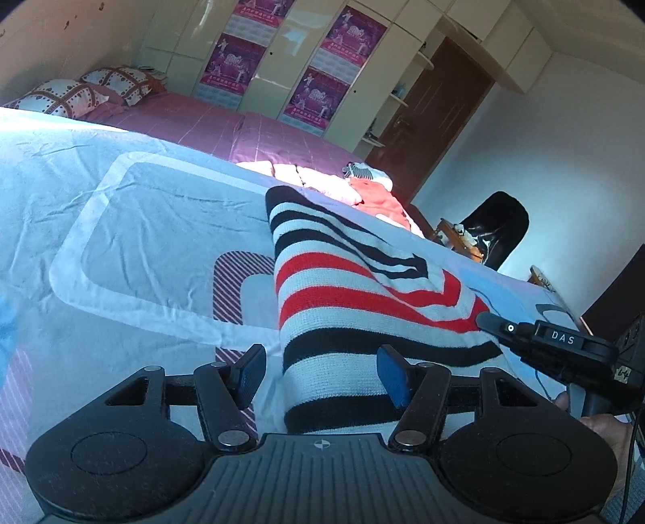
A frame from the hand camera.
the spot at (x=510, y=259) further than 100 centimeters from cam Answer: Yep.
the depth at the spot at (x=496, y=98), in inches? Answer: 103.5 inches.
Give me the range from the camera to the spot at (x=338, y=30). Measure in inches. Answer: 70.2 inches.
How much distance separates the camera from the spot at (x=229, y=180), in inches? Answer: 14.2 inches.
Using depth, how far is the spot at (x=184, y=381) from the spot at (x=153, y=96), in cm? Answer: 186.9 centimeters.
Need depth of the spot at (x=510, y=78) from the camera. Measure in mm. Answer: 2171 millimeters.
